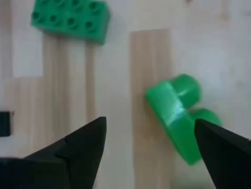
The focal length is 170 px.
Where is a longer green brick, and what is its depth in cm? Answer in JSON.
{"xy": [69, 19], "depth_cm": 14.4}
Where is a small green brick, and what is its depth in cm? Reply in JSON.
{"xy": [177, 113], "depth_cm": 12.9}
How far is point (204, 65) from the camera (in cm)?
15.2
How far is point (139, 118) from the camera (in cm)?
15.7
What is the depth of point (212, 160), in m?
0.086
